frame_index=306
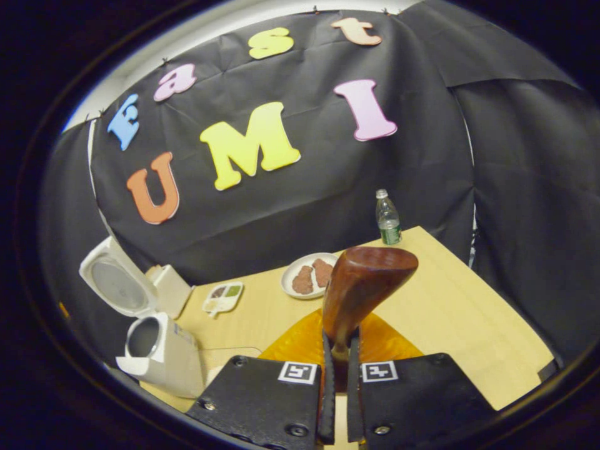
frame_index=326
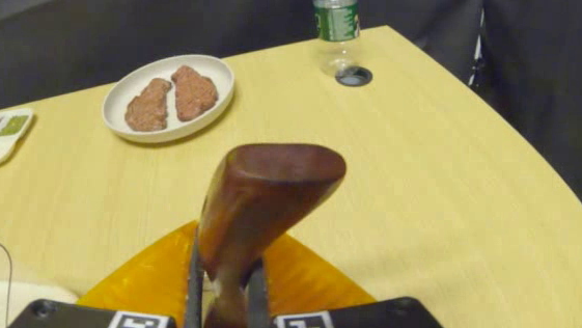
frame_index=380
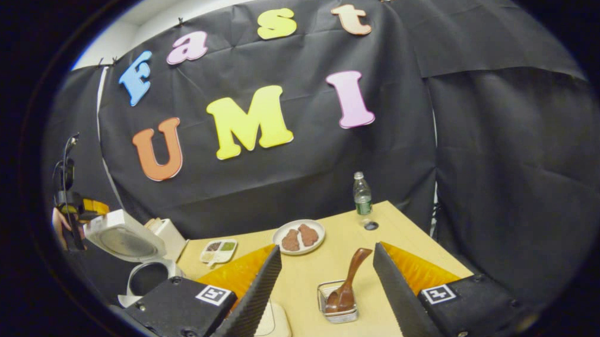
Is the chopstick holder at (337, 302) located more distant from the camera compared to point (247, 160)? no
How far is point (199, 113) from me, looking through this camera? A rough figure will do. 75 cm
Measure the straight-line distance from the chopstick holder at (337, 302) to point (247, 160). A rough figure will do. 69 cm
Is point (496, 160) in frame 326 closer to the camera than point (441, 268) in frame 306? yes
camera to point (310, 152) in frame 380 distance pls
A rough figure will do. 81 cm
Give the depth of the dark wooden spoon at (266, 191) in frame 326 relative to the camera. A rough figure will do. 8 cm
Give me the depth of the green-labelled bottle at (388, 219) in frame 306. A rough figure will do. 47 cm
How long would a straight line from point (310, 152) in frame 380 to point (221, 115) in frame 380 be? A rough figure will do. 45 cm
